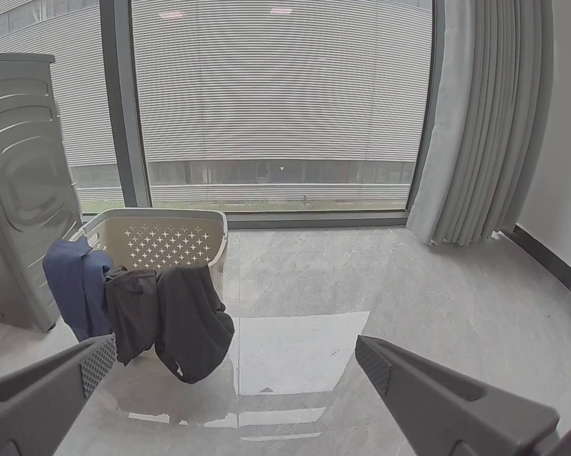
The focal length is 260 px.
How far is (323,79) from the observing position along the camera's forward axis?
1092 millimetres

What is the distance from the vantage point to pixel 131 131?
951 millimetres

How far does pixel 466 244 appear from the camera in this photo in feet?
4.101

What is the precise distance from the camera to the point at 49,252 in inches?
16.49

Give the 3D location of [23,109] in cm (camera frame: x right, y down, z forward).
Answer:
(-70.2, -32.4, 44.6)

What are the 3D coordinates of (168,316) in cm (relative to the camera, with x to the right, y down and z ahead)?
(-22.0, 17.7, 46.4)

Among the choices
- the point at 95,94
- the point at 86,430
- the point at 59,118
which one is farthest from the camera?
the point at 95,94

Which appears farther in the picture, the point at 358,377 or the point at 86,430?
the point at 358,377

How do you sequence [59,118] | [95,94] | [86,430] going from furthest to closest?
[95,94]
[59,118]
[86,430]

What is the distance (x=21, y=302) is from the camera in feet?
1.638

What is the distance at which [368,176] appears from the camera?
137.3cm

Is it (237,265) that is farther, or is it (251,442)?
(237,265)

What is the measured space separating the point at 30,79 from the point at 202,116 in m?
0.720

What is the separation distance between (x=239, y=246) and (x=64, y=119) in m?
1.070

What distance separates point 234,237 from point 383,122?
93.1cm

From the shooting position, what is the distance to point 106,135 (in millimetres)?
1000

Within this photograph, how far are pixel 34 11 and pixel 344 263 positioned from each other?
1864 mm

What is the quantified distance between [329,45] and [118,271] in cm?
119.5

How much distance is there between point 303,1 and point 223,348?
51.36 inches

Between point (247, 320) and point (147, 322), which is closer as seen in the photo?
point (147, 322)

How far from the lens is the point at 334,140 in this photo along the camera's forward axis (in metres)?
1.246

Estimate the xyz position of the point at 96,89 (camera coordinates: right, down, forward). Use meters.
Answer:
(-0.834, -0.630, 0.885)

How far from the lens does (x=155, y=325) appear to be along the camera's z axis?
0.475 metres
